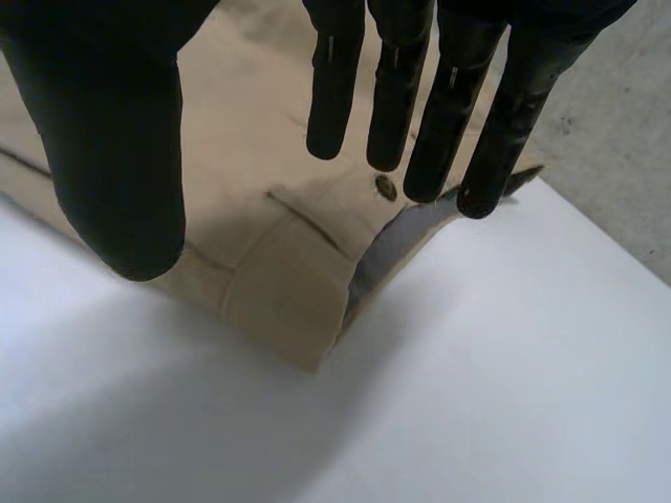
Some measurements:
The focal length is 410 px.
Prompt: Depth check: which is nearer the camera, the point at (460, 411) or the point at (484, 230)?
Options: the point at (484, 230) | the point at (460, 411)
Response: the point at (460, 411)

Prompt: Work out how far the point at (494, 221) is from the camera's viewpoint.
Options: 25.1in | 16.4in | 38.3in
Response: 16.4in

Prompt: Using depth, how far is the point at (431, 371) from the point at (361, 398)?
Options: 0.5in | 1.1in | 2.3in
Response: 2.3in

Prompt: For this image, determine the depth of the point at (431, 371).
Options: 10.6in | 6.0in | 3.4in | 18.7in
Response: 10.6in

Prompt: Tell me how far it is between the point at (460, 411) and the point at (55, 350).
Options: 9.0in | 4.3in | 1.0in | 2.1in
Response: 9.0in

